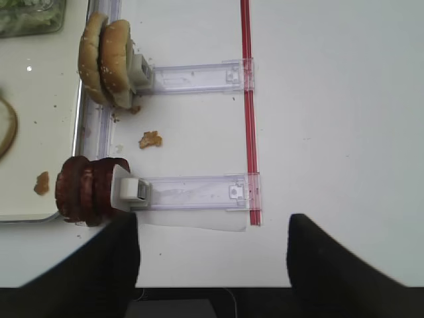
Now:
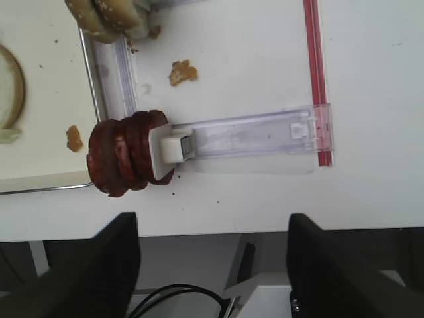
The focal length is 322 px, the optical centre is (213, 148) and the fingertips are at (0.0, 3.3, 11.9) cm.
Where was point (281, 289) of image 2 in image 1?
out of view
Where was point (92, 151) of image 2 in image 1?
[63, 171]
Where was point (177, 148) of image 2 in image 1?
[134, 185]
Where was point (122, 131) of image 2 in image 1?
[91, 166]
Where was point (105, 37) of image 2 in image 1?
[99, 95]
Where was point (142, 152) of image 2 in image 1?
[104, 183]
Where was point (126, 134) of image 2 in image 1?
[94, 168]
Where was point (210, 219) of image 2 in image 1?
[152, 272]
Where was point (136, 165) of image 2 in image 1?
[96, 195]
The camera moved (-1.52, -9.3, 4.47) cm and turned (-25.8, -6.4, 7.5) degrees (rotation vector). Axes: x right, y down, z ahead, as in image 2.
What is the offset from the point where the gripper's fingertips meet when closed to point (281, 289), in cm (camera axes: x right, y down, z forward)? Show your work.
Same point in image 1: out of view, so can't triangulate
Depth ≈ 27.6 cm
Right of the camera ≈ 5.7 cm
Down from the camera ≈ 11.9 cm
Offset = (right, down, depth) − fingertips = (5.7, 11.9, 27.6) − (0.0, 3.3, 11.9) = (5.7, 8.6, 15.7) cm
Between the fingers? no
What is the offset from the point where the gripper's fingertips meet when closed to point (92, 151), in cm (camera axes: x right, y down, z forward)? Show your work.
Same point in image 1: (63, 171)
Lens distortion: small
Corrected for the turn = (63, 171) rotated by (25.8, 6.4, -7.5) degrees = (93, 41)
Shift in y = 41 − 151 = -110 px
Pixels from centre = 41 − 148 = -107 px
Depth = (focal length × move down − pixels from centre × move ahead) / shift = (322 × (-9.3) − (-107) × 4.47) / (-110) = (-2994.6 − (-478.29)) / (-110) = -2516.31 / (-110) = 22.9 cm
Right of the camera = (x − centre x) × depth / focal length = (92 − 213) × 22.9 / 322 = -8.6 cm
Down from the camera = (y − centre y) × depth / focal length = (151 − 148) × 22.9 / 322 = 0.2 cm
Offset = (right, down, depth) − fingertips = (-8.6, 0.2, 22.9) − (0.0, 3.3, 11.9) = (-8.6, -3.1, 11.0) cm
Between the fingers? no
